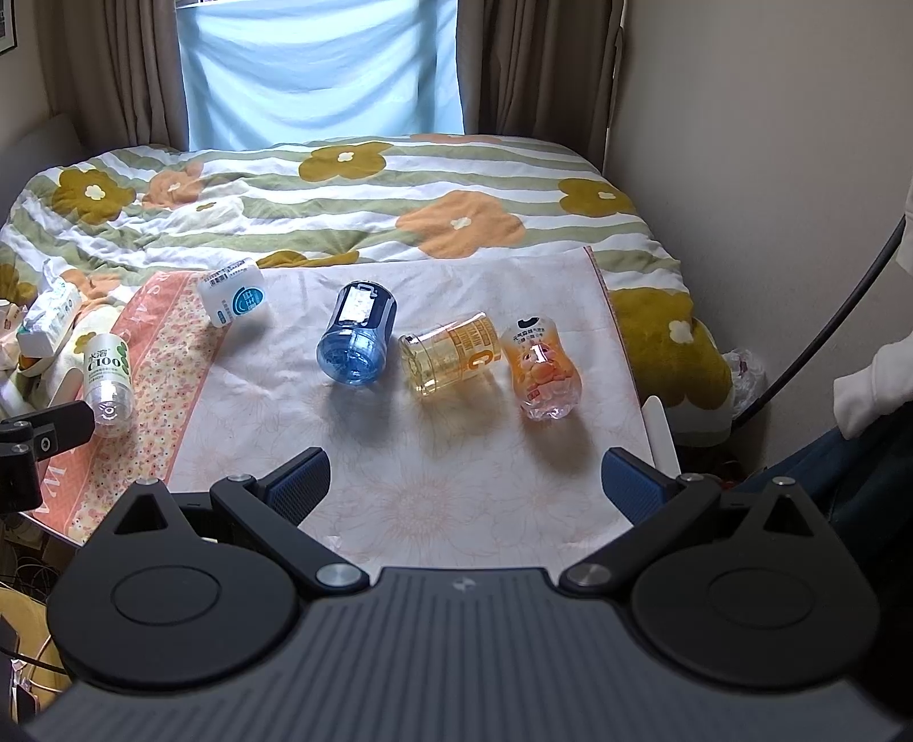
the blue bottle at column 353, row 343 physical width (centimeters):
6
the blue bottle at column 353, row 343 tip-to-tip length (centimeters):
10
the blue bottle at column 353, row 343/the flowered quilt at column 118, row 217 farther from lens:
flowered quilt
